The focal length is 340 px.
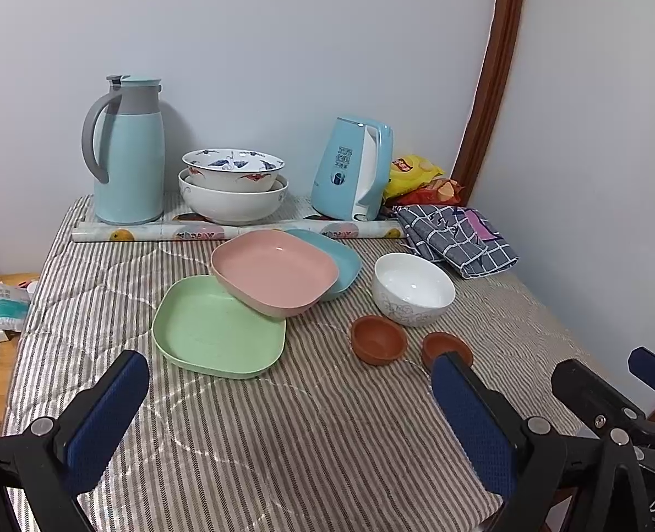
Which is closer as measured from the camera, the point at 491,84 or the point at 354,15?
the point at 354,15

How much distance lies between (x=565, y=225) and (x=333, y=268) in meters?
0.612

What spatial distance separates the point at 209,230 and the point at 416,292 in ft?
1.091

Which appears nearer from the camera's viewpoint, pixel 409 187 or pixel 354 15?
pixel 354 15

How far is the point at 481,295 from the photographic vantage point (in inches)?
23.22

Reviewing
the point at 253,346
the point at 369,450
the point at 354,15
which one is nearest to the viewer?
the point at 369,450

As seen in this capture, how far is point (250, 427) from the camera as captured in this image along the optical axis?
0.929 ft

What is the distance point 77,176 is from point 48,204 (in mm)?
93

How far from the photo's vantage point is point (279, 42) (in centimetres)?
54.1

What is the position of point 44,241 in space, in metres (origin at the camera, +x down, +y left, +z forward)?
(-0.048, 0.593, 0.527)

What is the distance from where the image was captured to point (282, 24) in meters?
0.520

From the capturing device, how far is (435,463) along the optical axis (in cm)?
29.4

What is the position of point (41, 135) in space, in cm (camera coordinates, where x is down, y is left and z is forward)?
(-24.3, 52.3, 42.3)

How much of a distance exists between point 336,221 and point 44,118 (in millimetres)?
595

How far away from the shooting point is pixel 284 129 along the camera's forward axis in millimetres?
655

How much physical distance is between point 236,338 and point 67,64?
21.96 inches

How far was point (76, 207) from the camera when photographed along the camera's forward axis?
48.7cm

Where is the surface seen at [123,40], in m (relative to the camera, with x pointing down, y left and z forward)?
(-0.395, 0.342, 0.409)

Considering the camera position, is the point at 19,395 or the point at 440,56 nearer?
the point at 19,395

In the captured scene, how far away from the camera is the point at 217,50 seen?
1.642 feet

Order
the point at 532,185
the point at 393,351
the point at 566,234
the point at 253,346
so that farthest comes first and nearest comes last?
1. the point at 532,185
2. the point at 566,234
3. the point at 393,351
4. the point at 253,346

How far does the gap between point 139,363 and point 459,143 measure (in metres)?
0.996

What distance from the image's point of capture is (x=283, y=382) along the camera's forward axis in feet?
1.113
